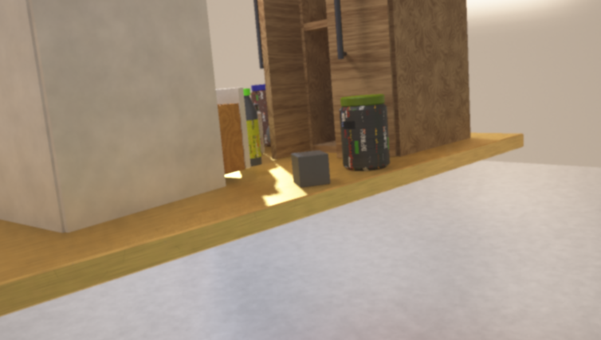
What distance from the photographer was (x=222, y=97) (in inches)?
33.65

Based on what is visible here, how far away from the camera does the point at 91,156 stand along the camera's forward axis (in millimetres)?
605

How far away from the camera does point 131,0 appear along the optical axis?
64.1 centimetres

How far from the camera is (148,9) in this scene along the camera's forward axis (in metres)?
0.662

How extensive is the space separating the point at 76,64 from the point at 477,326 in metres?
1.889

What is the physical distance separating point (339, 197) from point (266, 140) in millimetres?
548

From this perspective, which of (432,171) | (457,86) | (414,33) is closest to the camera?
(432,171)

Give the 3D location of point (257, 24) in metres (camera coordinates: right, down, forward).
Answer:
(-0.086, -0.293, 1.014)

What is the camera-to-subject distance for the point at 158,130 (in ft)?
2.238

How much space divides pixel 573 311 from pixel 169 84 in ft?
6.644

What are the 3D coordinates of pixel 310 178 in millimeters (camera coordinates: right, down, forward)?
(14, 13, 732)

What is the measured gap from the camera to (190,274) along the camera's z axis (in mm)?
2851

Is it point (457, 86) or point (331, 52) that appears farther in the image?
point (457, 86)

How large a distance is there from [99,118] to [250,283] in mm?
2138

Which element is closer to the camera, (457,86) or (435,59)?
(435,59)

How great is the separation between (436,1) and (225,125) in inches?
19.33

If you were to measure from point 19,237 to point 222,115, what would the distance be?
345 mm

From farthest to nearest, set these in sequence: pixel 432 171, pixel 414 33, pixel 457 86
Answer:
pixel 457 86
pixel 414 33
pixel 432 171

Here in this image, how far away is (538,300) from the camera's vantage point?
2.215m

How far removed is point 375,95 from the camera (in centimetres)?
80.3

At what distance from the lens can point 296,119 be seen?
1059 millimetres

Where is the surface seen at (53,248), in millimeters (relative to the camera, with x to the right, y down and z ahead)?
(-259, 82, 528)
